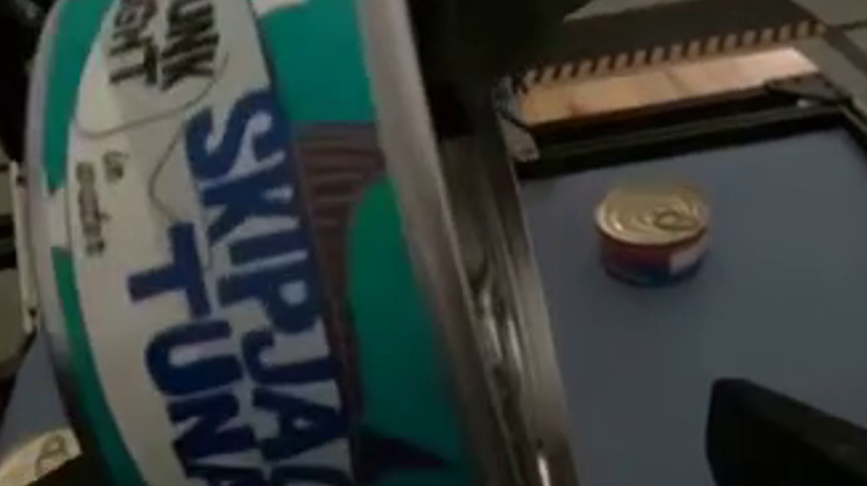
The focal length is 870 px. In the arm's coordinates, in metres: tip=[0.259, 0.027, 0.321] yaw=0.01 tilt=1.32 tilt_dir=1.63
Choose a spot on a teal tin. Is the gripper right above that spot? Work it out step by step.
Teal tin: pixel (296, 312)
Going straight down, the gripper lands at: (490, 407)
Error right in the image ≈ -0.011 m
Error up in the image ≈ -0.031 m, ignoring height (the point only appears above the landing spot because of the viewpoint)
Image right, in the arm's axes = (cos(yaw), sin(yaw)) = (cos(0.01), sin(0.01)) = (1.000, 0.010)
Image up, in the arm's axes = (-sin(yaw), cos(yaw)) = (-0.010, 1.000)
Move = error right × image right + error up × image up = -0.011 × (1.000, 0.010) + (-0.031) × (-0.010, 1.000) = (-0.011, -0.031) m
New position = tip + move = (0.259, 0.027) + (-0.011, -0.031) = (0.248, -0.004) m
Distance to move = √((-0.011)² + (-0.031)²) = 0.033 m
Lined up (within 0.02 m)? 0.033 ≥ 0.02, so no
